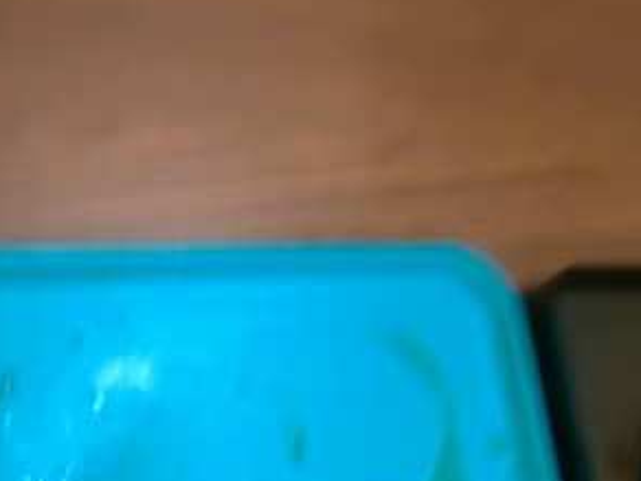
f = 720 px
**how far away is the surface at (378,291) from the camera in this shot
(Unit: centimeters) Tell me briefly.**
The depth of the surface at (378,291) is 43.9 centimeters.

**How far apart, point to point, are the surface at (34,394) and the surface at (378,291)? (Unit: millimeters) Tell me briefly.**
The surface at (34,394) and the surface at (378,291) sit about 203 millimeters from each other.

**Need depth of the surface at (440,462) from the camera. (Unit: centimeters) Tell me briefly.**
From the viewpoint of this photo, the surface at (440,462) is 42.3 centimeters away.

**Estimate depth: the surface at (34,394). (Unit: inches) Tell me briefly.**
From the lens, the surface at (34,394) is about 13.4 inches away.

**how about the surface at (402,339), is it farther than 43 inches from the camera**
no

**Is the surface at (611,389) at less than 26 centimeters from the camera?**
no

